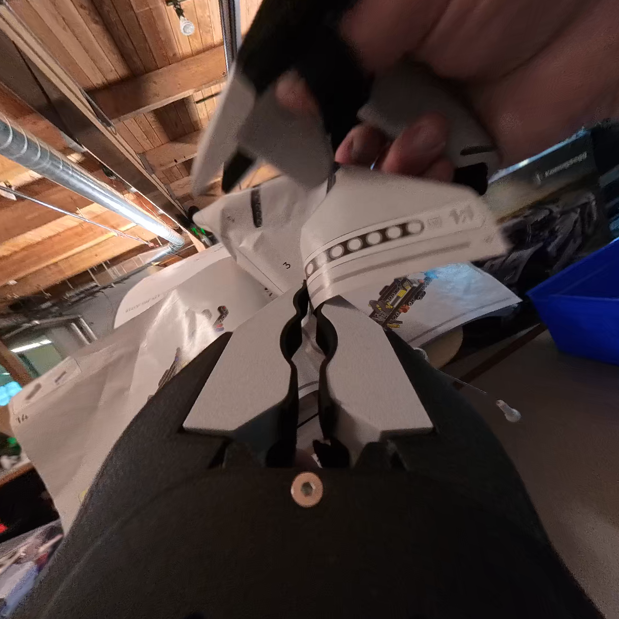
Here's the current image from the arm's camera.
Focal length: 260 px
Tell me if pixel column 539, row 483 is beyond 0.13 metres from the camera.
yes

Tell me if pixel column 94, row 87 is beyond 5 metres from the camera.
no

Tell me if pixel column 125, row 391 is beyond 0.4 metres from the camera.
no

Tell me if pixel column 7, row 77 is beyond 3 metres from the camera.
no

